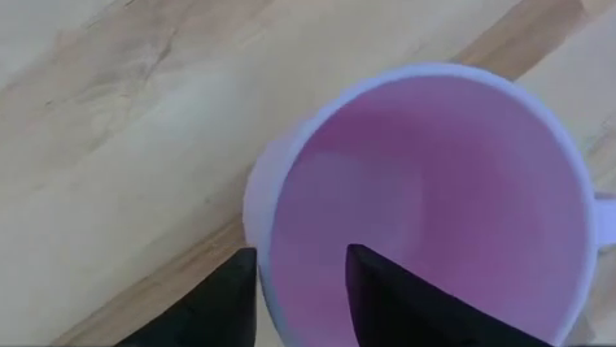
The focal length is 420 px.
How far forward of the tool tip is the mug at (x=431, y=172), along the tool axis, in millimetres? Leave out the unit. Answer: 58
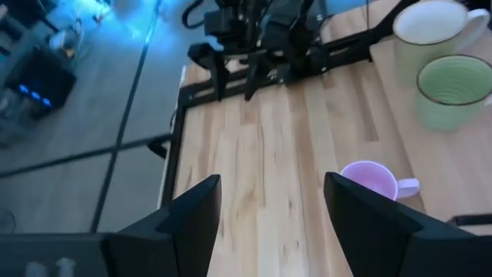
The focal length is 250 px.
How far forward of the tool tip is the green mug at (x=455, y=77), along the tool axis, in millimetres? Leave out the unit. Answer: 279
